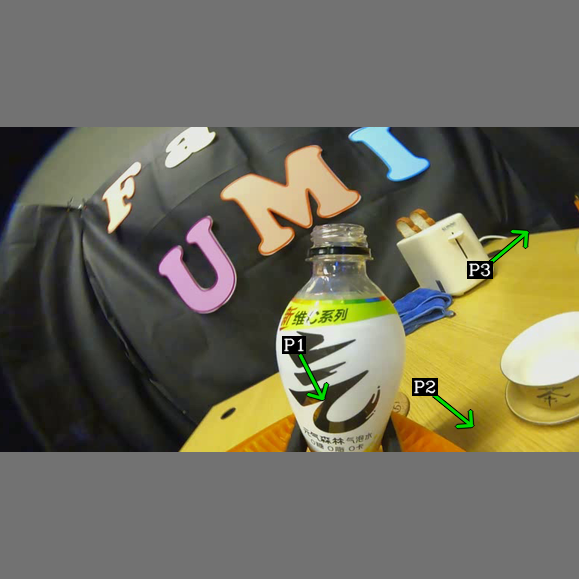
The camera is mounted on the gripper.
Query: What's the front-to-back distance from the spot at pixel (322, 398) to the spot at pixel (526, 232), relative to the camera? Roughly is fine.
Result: 464 millimetres
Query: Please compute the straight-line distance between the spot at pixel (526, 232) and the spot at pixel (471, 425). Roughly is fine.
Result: 931 millimetres
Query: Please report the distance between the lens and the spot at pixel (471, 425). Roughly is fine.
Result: 121 millimetres
